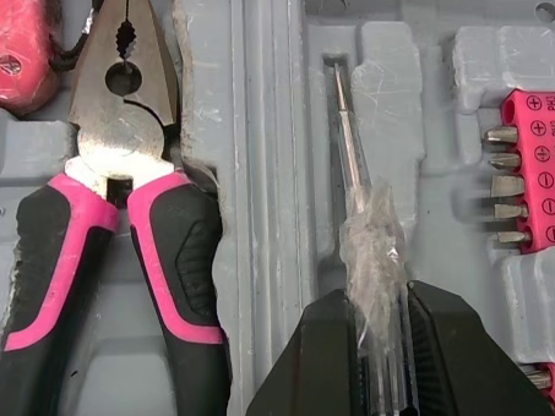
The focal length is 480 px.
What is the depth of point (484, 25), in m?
0.154
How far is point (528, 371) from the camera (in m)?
0.130
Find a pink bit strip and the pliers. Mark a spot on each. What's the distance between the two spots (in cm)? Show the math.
Pink bit strip: pixel (90, 211), depth ≈ 11.5 cm
Pliers: pixel (125, 89), depth ≈ 12.8 cm
Gap in the image plane ≈ 3.4 cm
Depth gap = 12.8 − 11.5 = 1.3 cm
Total distance = √(gap in the image plane² + depth gap²) = √(3.4² + 1.3²) = 3.6 cm
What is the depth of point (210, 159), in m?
0.127
